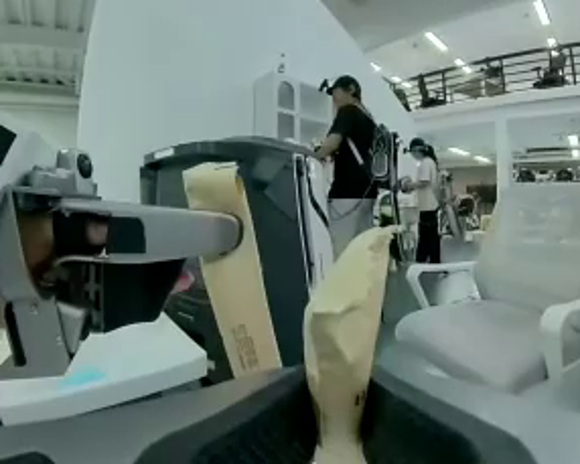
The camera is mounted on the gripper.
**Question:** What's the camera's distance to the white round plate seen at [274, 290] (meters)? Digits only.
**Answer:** No white round plate in view.

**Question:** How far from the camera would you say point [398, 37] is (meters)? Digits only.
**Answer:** 5.75

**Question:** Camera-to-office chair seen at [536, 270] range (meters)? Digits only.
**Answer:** 0.82

